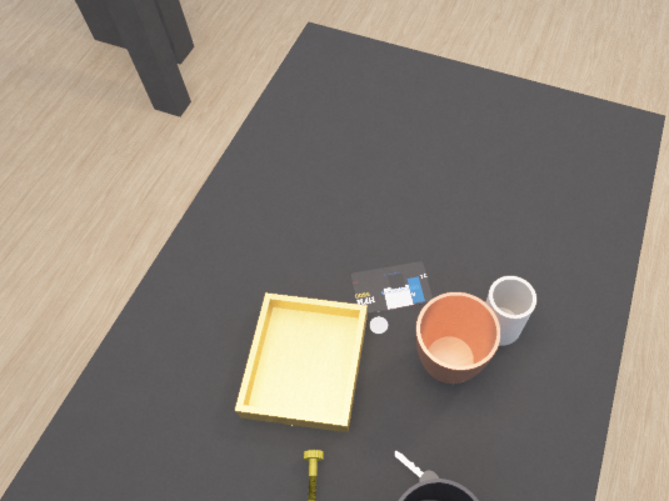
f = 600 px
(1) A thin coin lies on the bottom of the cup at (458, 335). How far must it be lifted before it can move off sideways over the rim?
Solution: ~3 in.
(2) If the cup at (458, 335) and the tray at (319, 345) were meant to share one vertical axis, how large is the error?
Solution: ~6 in.
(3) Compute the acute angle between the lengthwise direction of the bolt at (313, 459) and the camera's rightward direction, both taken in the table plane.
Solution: ~89°.
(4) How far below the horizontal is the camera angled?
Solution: ~59°.
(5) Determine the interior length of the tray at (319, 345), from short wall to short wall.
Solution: ~5 in.
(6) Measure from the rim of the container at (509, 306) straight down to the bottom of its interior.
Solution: ~3 in.
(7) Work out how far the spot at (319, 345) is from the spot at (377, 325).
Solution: ~3 in.
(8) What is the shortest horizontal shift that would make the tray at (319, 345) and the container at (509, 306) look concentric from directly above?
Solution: ~9 in.
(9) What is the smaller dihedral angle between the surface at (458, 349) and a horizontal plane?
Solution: ~0°.
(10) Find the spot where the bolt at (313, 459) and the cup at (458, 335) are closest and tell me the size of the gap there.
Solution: ~5 in.
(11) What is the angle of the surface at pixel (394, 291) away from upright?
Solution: ~90°.
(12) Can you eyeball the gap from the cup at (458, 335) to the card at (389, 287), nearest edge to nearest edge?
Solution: ~2 in.
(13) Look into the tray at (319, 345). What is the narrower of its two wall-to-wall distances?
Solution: ~4 in.
